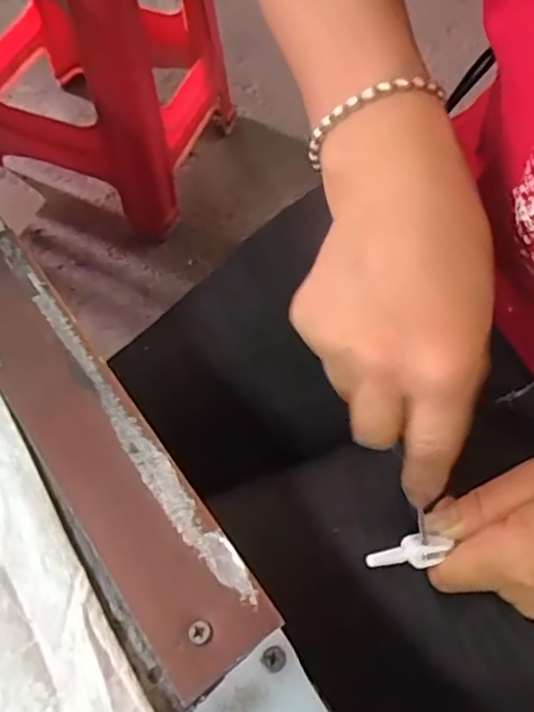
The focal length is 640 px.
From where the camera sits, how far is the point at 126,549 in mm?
225

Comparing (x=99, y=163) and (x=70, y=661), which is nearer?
(x=70, y=661)

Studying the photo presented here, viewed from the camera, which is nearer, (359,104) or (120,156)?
(359,104)

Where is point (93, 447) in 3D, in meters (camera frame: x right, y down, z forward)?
(-0.064, 0.033, 0.243)

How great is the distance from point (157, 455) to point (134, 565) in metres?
0.038

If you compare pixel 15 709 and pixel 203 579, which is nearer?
pixel 15 709

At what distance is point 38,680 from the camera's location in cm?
19.8

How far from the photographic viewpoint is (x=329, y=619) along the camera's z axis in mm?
307

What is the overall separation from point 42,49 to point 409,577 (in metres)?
1.336

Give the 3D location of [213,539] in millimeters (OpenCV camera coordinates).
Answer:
(-18, 62, 224)

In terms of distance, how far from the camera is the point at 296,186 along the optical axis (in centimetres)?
127.7

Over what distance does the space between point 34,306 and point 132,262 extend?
88.5cm

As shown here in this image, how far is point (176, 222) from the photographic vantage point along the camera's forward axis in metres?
1.144

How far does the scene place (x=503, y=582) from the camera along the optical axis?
0.915 feet

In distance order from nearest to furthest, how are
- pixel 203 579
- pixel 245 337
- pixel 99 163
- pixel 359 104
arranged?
pixel 203 579 → pixel 359 104 → pixel 245 337 → pixel 99 163

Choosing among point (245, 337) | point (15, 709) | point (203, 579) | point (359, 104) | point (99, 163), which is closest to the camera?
point (15, 709)

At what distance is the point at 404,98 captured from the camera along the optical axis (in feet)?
0.812

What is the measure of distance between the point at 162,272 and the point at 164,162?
20.1 centimetres

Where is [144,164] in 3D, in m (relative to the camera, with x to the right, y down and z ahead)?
(-0.214, -0.339, 1.122)

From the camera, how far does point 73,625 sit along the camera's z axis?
20.8cm

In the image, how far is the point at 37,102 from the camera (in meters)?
1.405

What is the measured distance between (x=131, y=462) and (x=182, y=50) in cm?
113.1

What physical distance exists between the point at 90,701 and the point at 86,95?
1.470 m
